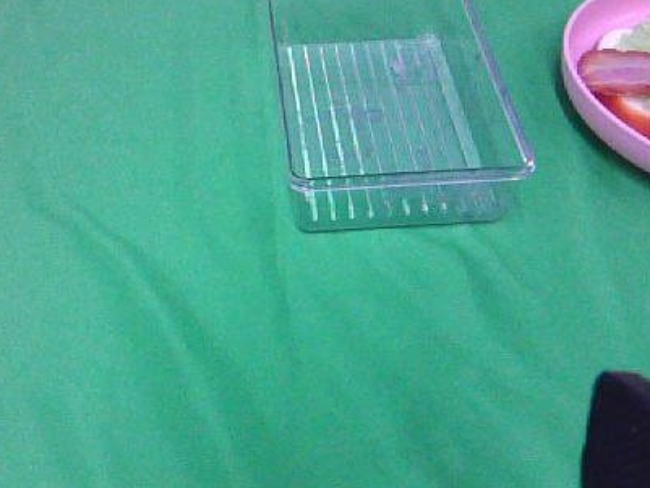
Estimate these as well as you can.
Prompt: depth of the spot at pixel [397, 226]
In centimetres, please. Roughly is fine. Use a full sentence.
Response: The camera sees the spot at pixel [397, 226] at a depth of 47 centimetres.

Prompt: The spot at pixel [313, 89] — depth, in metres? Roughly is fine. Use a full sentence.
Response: The spot at pixel [313, 89] lies at roughly 0.54 metres from the camera.

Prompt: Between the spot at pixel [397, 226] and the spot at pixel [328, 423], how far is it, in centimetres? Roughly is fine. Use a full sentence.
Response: In the real scene, the spot at pixel [328, 423] and the spot at pixel [397, 226] are separated by 13 centimetres, point to point.

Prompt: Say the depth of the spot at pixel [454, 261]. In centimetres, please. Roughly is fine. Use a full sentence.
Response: In camera coordinates, the spot at pixel [454, 261] has a depth of 46 centimetres.

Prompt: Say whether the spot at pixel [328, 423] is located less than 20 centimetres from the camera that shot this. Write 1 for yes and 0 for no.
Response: 0

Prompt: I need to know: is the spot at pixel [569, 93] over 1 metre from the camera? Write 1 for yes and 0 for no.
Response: 0

